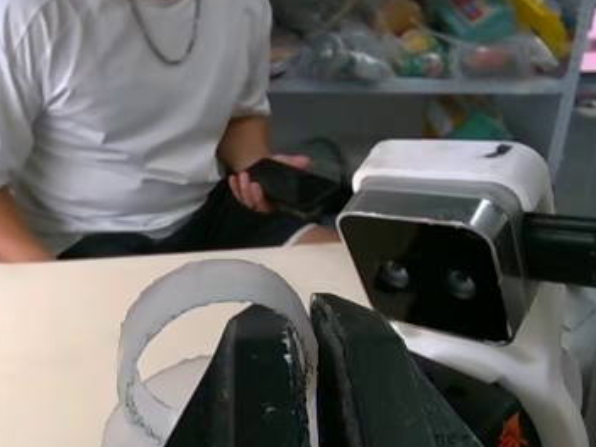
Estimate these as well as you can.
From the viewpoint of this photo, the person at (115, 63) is 0.87 m away.
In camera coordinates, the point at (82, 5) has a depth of 0.83 m.
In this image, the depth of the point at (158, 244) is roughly 1.00 m.
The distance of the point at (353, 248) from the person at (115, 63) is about 0.76 m.
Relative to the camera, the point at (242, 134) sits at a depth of 1.04 m.
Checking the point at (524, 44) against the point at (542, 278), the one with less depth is the point at (542, 278).
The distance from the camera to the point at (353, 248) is 0.18 m.
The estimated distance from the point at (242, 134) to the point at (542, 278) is 0.91 m.
